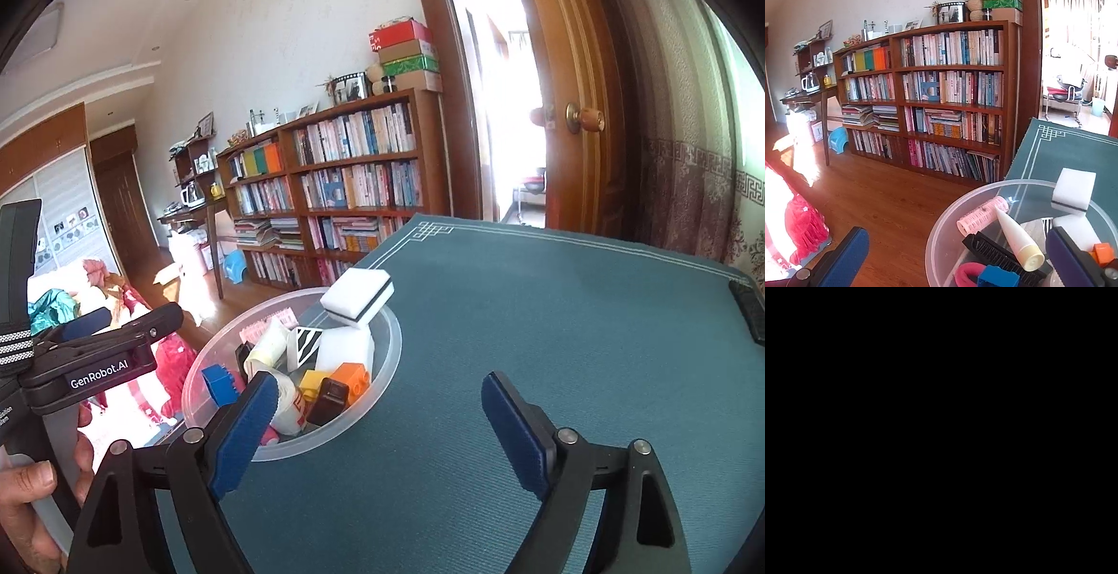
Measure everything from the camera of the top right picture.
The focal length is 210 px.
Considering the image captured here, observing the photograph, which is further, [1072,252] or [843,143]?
[843,143]

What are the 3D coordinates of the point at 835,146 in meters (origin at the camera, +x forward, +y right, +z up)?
(2.143, -1.178, -0.004)

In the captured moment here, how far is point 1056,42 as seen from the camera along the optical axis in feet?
11.368

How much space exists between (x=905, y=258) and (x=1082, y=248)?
38.46 inches

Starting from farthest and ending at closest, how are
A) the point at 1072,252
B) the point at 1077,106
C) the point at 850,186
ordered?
the point at 1077,106 → the point at 850,186 → the point at 1072,252

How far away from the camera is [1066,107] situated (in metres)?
2.760

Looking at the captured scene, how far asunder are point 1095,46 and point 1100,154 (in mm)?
4252

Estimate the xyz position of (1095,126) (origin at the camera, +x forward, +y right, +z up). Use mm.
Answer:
(2565, 2283, 324)

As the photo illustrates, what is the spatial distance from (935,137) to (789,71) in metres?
3.128

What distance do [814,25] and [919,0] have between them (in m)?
1.719

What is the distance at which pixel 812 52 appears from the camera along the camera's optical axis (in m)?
1.973

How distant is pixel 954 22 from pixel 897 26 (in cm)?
53.4

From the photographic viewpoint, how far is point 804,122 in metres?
2.389

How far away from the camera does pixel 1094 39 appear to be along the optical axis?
302.1 cm

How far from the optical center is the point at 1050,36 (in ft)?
11.332

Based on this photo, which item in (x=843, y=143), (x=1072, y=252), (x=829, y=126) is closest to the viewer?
(x=1072, y=252)

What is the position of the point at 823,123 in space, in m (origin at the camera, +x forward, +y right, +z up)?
(1.859, -1.168, 0.228)

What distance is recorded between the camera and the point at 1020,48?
1139 millimetres

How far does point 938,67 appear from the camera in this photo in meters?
1.289

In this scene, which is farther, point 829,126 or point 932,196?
point 829,126

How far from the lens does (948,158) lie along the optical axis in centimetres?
154.3

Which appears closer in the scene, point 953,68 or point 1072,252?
point 1072,252

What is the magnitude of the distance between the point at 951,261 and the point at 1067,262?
6.58 inches
